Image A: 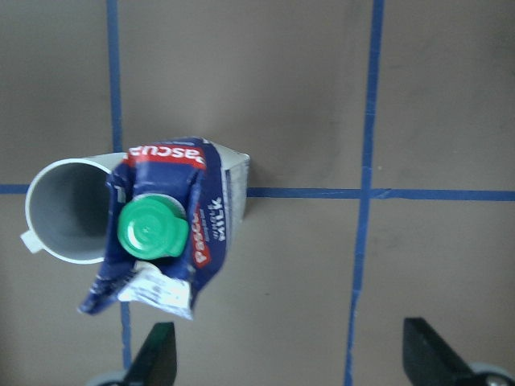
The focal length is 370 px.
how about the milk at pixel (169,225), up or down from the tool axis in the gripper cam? up
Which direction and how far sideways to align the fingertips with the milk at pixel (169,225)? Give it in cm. left 5.5
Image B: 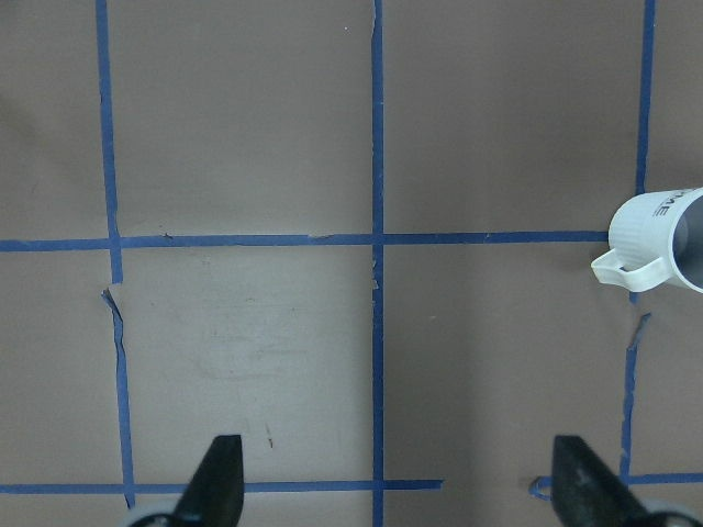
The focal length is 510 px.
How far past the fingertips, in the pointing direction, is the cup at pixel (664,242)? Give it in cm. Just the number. 23.2
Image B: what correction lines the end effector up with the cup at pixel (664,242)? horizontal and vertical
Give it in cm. right 21.9; up 4.9
